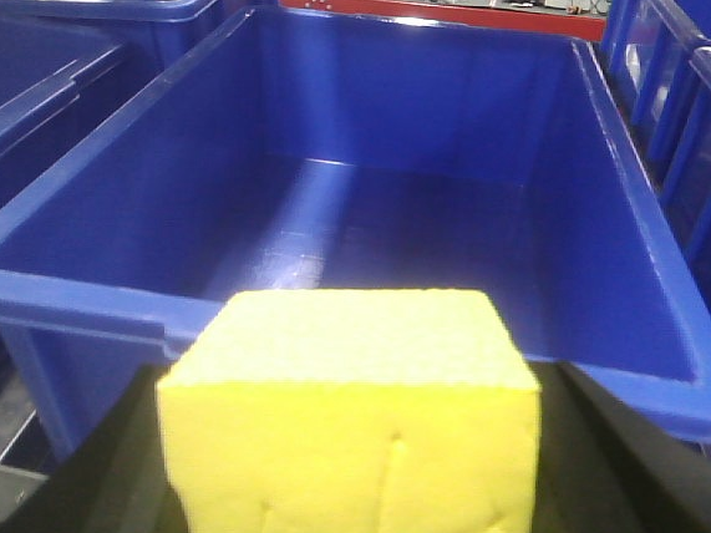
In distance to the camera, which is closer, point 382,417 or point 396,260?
point 382,417

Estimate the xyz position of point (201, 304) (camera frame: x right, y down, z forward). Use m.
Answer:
(-0.072, 0.018, 0.288)

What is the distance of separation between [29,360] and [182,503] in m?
0.274

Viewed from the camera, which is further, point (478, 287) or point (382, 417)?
point (478, 287)

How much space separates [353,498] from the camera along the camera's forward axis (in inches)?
3.17

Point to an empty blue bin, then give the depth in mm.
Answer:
(366, 221), 634 mm

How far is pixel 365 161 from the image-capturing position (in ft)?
2.370

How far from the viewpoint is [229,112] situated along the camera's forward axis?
1.970ft

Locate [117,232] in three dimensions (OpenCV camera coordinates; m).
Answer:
(-0.160, -0.023, 0.416)

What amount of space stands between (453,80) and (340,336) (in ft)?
2.012

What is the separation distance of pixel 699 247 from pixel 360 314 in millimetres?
564

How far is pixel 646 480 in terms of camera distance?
75 millimetres

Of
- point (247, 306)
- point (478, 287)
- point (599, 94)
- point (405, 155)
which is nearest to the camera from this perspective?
point (247, 306)

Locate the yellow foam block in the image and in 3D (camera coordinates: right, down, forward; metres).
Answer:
(354,421), at (0.000, 0.019, 0.077)

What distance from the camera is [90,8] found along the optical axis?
1.843 ft

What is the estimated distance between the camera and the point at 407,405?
0.076 meters

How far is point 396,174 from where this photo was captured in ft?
2.329

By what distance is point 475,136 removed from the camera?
0.685 m

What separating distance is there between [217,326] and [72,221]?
1.026 feet
